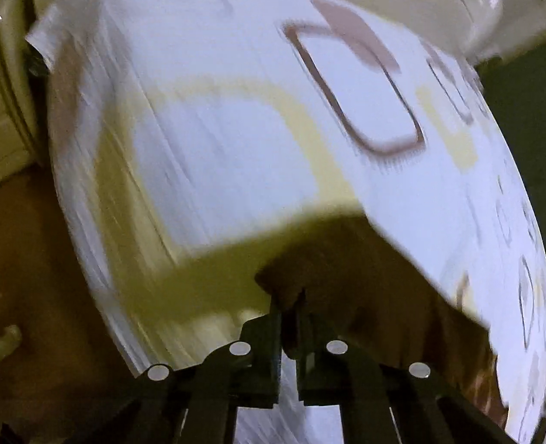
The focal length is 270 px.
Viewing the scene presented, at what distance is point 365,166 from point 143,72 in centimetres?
23.5

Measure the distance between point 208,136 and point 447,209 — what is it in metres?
0.348

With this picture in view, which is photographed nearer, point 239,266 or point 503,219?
point 239,266

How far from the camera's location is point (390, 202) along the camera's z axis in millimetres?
267

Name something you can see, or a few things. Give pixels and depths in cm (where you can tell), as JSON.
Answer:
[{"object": "sheet", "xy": [221, 135], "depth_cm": 18.9}, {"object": "brown cloth", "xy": [372, 286]}]

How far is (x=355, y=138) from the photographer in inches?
10.72

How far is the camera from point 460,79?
2.582 feet

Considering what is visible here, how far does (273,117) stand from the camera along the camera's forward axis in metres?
0.220

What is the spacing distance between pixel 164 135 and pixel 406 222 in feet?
0.846

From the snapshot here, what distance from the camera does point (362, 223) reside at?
23.0 centimetres

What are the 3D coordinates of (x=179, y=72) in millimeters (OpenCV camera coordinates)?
(-80, -125, 186)

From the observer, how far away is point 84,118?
0.191m

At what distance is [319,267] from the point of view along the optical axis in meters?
0.190

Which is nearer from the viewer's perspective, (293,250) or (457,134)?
(293,250)

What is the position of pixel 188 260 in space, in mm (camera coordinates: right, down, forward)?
(-57, 25, 168)

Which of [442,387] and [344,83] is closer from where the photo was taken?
[442,387]

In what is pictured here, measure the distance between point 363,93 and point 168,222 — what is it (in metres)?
0.297

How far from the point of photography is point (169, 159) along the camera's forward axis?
6.65 inches
